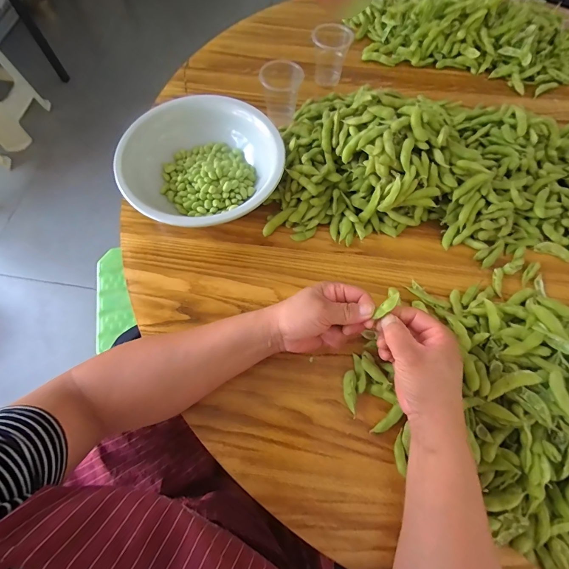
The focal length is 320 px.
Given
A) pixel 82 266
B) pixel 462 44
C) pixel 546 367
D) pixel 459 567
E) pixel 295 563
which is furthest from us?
pixel 82 266

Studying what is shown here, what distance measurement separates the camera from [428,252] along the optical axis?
45.2 centimetres

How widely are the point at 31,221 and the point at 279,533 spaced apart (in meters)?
1.41

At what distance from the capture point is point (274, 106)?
0.53m

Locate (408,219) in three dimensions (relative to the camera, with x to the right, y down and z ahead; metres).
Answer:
(0.175, -0.091, 0.449)

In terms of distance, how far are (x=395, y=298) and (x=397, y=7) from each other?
64.1 cm

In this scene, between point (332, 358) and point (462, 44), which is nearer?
point (332, 358)

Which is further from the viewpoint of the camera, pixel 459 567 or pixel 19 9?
pixel 19 9

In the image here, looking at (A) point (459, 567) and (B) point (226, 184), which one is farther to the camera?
(B) point (226, 184)

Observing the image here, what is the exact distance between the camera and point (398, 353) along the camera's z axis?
11.82 inches

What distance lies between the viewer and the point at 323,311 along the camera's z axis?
0.32 meters

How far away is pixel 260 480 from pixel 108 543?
0.17 m

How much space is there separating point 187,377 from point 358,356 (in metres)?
0.20

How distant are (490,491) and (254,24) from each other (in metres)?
0.83

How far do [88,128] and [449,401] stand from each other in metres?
1.99

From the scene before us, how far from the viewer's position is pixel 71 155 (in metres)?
1.60

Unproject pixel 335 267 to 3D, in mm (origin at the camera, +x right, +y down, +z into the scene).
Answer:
(71, -23, 443)

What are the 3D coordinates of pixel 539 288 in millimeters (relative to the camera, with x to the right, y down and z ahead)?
(342, 5, 426)

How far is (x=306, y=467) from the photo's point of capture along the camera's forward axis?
0.35 m

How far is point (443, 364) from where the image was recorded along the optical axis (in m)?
0.29

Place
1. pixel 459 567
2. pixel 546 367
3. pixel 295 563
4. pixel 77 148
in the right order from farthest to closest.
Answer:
pixel 77 148
pixel 295 563
pixel 546 367
pixel 459 567

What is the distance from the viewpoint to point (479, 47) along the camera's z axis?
0.58m

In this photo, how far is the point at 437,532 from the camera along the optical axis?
0.906 feet
